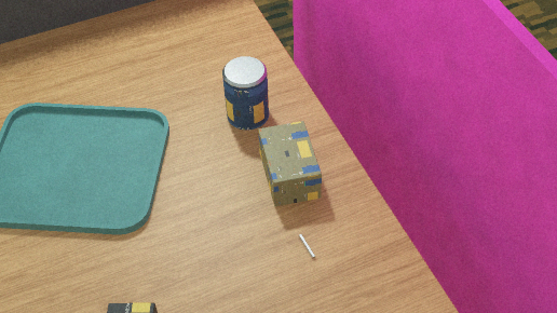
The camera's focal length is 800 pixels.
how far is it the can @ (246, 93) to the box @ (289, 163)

Looks like 0.15 m.

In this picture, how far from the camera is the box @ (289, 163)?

1.26 m or so.

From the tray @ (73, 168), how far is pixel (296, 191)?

That's roughly 0.38 m.

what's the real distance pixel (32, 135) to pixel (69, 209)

My estimate is 0.19 m.

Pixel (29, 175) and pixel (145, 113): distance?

About 0.22 m.

